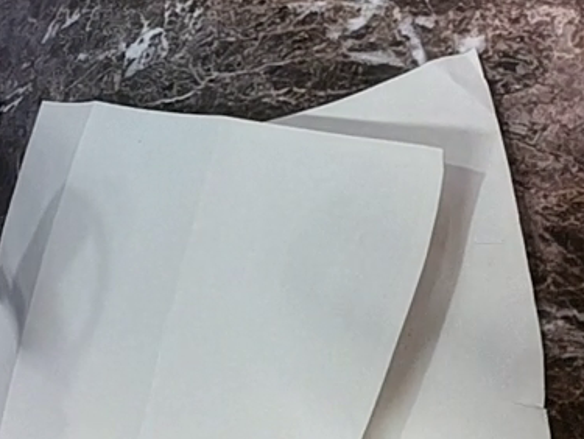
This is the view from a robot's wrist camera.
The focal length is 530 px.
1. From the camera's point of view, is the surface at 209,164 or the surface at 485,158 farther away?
The surface at 209,164.
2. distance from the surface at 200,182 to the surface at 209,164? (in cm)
0.8 centimeters.
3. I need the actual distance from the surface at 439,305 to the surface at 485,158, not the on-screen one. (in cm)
4.0 centimeters.
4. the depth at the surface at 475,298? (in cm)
13.0 centimeters.
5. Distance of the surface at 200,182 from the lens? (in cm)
19.0 centimeters.
